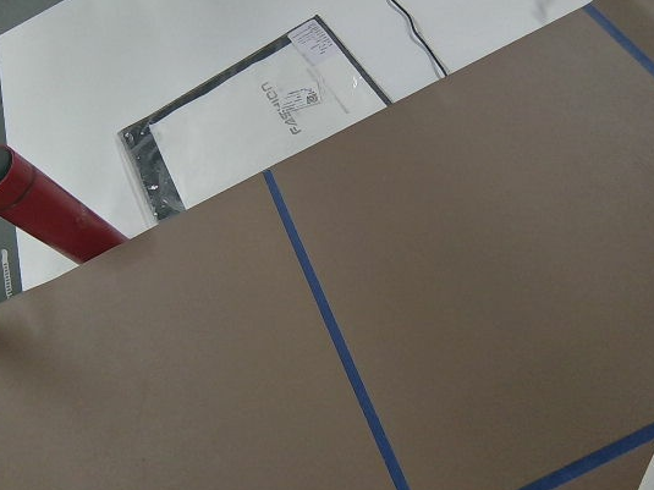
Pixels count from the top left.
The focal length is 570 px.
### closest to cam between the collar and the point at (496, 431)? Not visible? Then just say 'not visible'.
not visible

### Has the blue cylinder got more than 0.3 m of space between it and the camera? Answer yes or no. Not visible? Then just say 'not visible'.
not visible

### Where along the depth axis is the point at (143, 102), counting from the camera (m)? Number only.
0.903

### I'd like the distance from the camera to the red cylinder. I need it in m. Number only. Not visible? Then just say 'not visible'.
0.596

